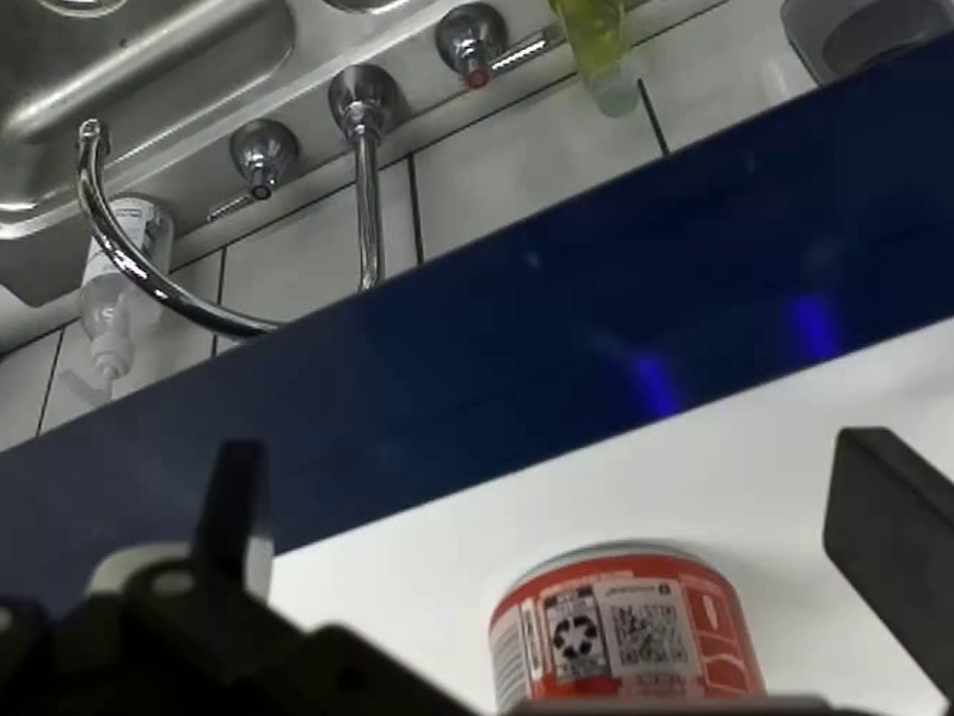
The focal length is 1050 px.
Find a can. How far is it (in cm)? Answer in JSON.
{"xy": [619, 622], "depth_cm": 21.1}
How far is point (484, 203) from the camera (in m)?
0.84
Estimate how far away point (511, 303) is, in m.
0.23
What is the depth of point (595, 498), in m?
0.21
